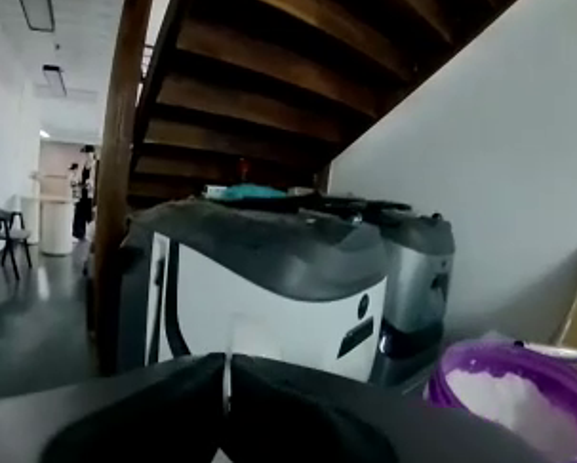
### I want the one farther from the camera, the surface at (31, 90) or the surface at (303, 16).
the surface at (31, 90)

### I want the one farther from the camera, the surface at (147, 0) or the surface at (25, 284).
the surface at (25, 284)

### I want the one farther from the camera, the surface at (315, 124) or the surface at (488, 281).
the surface at (315, 124)

### How far is the surface at (488, 281) to the surface at (315, 124) (metres)?
1.18 m

### How far back from the lens is the surface at (6, 231) (metres)?
1.99 m

